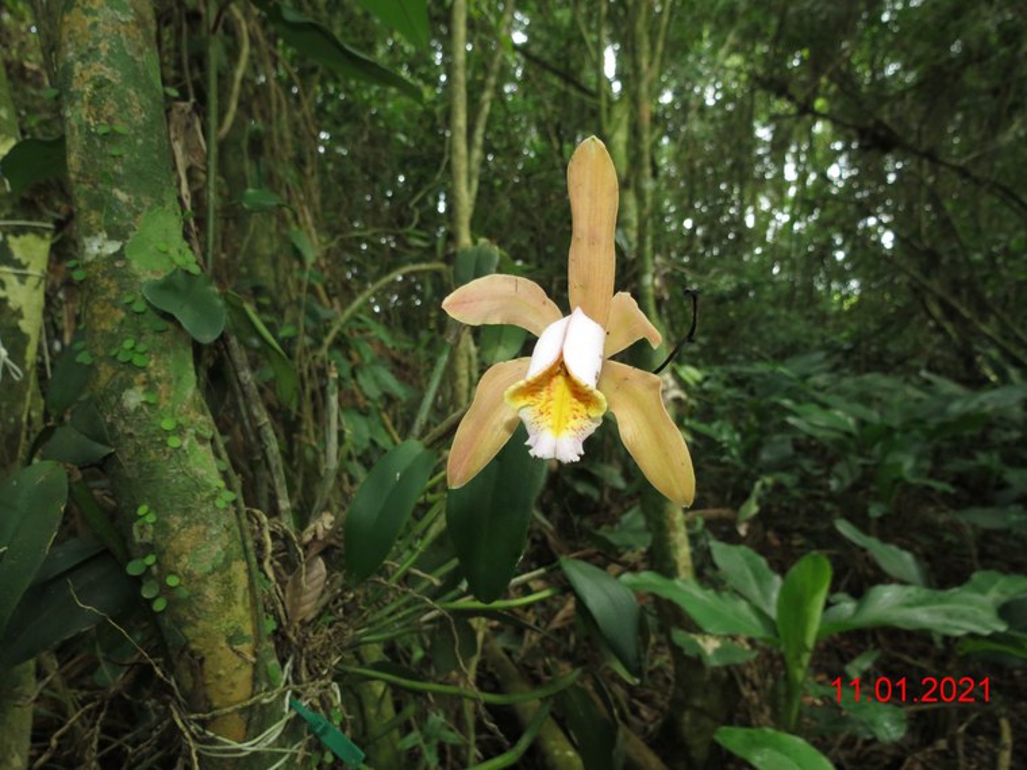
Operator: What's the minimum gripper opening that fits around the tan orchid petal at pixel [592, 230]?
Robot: 12 mm.
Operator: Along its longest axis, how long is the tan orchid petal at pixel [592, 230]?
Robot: 53 mm.
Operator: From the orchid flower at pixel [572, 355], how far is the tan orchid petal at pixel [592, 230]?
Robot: 38 mm.
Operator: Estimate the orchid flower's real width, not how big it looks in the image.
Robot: 61 mm.
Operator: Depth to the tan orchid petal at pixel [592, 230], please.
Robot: 211 mm.
